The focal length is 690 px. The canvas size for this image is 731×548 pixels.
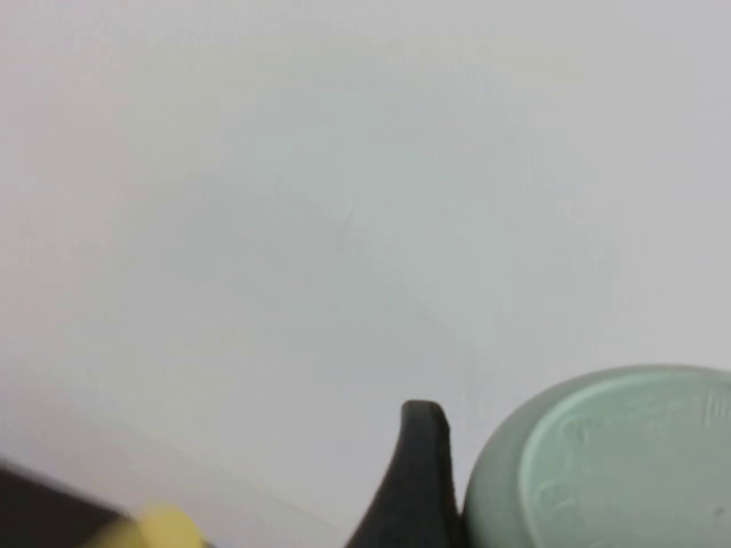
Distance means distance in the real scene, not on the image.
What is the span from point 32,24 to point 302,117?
0.21 meters

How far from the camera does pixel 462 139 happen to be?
0.58m

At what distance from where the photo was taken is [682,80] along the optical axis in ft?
1.83

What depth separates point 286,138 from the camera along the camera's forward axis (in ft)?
1.92

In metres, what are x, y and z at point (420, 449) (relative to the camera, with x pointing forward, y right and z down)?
(0.095, 0.007, 0.023)

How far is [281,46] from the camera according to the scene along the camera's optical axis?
552mm

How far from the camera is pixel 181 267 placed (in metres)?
0.63

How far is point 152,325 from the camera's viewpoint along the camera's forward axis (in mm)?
660

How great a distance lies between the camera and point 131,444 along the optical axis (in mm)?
737

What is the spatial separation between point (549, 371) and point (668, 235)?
16.8 cm

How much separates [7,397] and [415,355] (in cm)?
40.5

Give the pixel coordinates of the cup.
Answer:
(616, 462)

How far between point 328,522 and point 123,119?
0.48 meters

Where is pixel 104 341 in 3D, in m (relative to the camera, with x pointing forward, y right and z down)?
(0.665, -0.250, 0.058)

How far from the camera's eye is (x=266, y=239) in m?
0.63
